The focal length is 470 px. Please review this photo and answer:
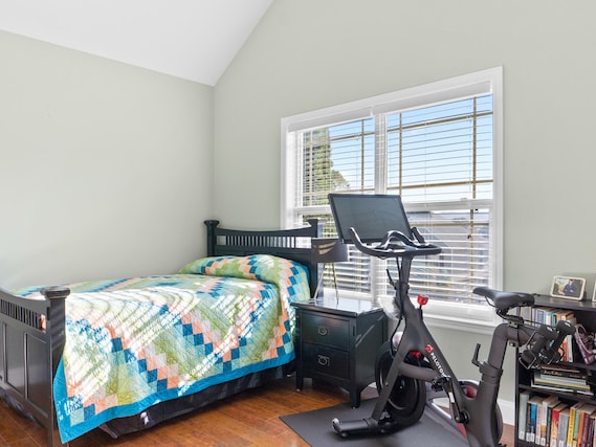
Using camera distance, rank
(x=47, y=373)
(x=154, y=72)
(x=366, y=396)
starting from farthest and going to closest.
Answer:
1. (x=154, y=72)
2. (x=366, y=396)
3. (x=47, y=373)

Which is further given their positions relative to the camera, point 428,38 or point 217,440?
point 428,38

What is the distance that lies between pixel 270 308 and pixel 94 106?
6.82 ft

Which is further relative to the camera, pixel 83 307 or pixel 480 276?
pixel 480 276

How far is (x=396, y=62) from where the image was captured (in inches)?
121

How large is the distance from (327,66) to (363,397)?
2339mm

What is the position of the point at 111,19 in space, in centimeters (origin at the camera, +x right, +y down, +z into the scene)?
(-137, -150, 341)

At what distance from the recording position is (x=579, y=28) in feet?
7.76

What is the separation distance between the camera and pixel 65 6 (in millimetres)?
3195

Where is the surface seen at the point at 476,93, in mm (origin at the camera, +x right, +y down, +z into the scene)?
(1037, -757, 2738)

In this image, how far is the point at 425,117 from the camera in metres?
3.01

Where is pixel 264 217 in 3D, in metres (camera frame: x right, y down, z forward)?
(-0.28, -0.05, 3.94)

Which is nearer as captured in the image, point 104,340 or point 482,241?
point 104,340

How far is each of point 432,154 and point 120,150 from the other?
2.40 metres

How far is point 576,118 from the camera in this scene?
2.38 m

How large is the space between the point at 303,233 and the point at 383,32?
4.95ft

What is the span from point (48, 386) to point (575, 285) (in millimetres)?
2517

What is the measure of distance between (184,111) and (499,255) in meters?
2.90

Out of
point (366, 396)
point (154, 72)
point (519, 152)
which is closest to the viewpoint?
point (519, 152)

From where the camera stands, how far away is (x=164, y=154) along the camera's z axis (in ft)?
13.2

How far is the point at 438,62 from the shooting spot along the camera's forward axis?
9.46ft

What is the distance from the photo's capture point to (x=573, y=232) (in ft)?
7.85

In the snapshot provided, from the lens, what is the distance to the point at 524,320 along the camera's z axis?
209 cm
